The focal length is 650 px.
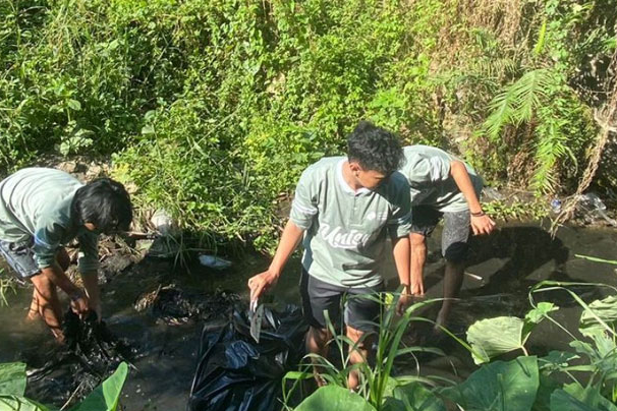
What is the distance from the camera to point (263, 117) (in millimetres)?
6564

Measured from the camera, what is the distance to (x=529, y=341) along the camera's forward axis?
455cm

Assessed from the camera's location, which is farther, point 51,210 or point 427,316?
point 427,316

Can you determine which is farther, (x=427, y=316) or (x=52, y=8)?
(x=52, y=8)

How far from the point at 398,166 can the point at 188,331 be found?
2322mm

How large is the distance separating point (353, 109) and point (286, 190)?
1.13 meters

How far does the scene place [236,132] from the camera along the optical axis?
651cm

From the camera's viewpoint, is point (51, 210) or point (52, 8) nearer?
point (51, 210)

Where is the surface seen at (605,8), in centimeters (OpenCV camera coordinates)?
(278, -185, 626)

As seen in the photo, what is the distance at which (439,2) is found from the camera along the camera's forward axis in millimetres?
7159

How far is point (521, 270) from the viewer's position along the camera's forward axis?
575 centimetres

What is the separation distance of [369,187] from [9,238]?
2.25 metres

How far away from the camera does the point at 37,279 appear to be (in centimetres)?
400

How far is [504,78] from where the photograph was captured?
6.64 m

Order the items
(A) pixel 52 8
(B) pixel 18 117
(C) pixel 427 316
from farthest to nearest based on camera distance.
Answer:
(A) pixel 52 8 > (B) pixel 18 117 > (C) pixel 427 316

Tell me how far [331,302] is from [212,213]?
2.35 m

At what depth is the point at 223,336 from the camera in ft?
12.1

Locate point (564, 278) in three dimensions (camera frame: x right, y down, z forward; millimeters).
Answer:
(2176, 621, 5604)

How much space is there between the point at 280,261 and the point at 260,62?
4.10 meters

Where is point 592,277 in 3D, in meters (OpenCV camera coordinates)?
(2.40, 0.61, 5.58)

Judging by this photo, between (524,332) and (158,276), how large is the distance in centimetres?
359

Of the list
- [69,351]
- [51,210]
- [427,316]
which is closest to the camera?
[51,210]

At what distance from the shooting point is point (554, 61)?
637 cm
